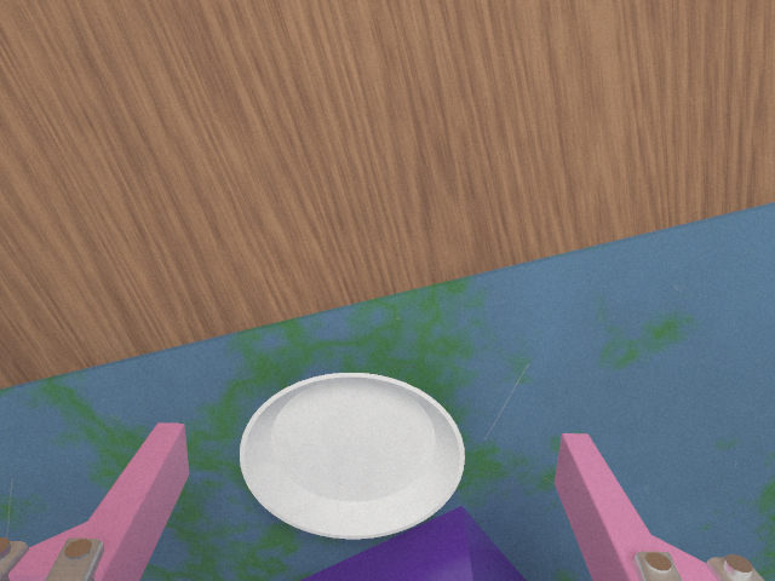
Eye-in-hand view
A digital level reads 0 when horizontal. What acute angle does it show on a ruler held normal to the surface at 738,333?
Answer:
90°
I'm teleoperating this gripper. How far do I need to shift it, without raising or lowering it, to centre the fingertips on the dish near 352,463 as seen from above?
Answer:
2.7cm
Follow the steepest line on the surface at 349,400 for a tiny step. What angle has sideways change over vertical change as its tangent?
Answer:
90°
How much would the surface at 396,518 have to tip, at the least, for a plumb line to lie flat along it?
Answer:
38°
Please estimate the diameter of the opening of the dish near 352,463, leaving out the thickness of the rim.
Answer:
6.7cm
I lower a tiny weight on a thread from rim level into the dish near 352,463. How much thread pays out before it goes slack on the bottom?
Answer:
0.9cm
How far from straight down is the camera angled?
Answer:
29°
